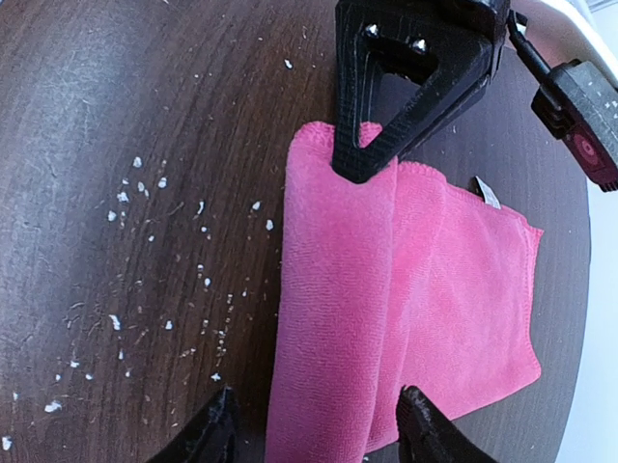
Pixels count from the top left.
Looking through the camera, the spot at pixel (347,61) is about 12cm away.
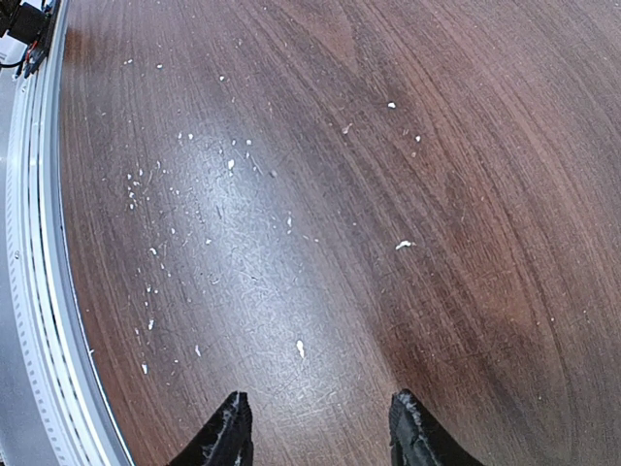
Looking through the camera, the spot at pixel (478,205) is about 13cm away.
